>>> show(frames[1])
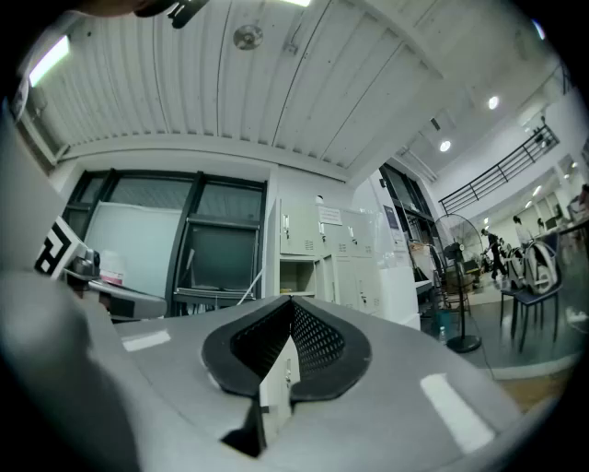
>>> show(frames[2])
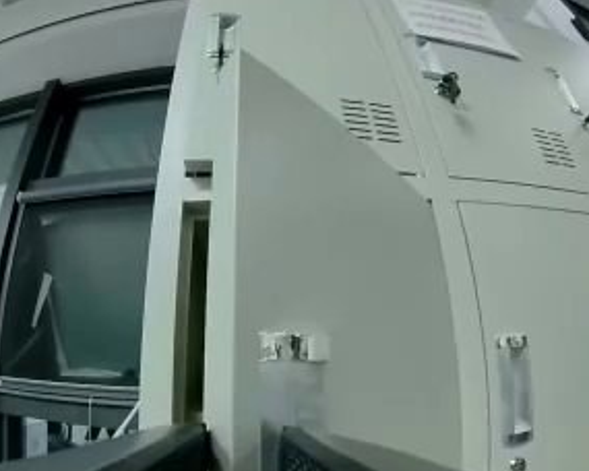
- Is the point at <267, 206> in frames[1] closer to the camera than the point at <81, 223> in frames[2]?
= no
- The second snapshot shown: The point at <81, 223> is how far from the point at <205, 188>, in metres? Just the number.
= 1.13
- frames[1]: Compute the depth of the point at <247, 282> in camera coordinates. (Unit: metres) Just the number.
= 1.53
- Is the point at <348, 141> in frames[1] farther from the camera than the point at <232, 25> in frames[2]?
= yes
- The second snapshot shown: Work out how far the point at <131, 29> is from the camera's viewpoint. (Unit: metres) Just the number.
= 1.21
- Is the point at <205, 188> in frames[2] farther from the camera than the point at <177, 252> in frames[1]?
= no
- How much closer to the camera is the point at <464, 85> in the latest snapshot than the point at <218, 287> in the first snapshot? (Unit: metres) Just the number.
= 1.04
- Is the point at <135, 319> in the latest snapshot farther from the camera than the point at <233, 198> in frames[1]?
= no
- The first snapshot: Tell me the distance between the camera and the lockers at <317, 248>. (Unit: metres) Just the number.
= 0.97
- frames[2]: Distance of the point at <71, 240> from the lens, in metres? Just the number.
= 1.11
